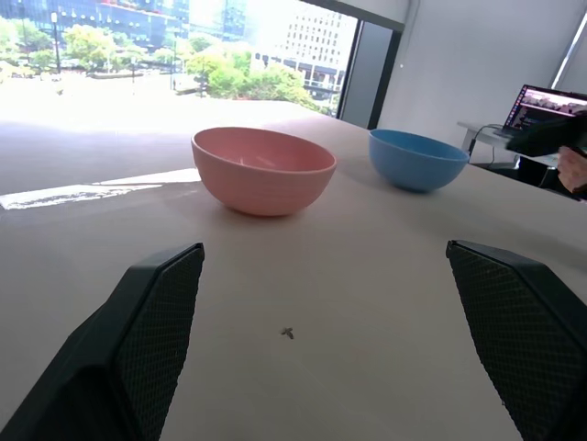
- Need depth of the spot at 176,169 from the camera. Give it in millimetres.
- I'd say 411 mm.
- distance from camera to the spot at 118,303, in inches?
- Close to 2.6 in.
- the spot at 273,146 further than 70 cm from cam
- no
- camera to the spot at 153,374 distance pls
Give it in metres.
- I'd estimate 0.069 m.
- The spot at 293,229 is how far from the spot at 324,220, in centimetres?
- It's about 4.2 cm.
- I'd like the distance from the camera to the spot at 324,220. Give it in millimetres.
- 355 mm.
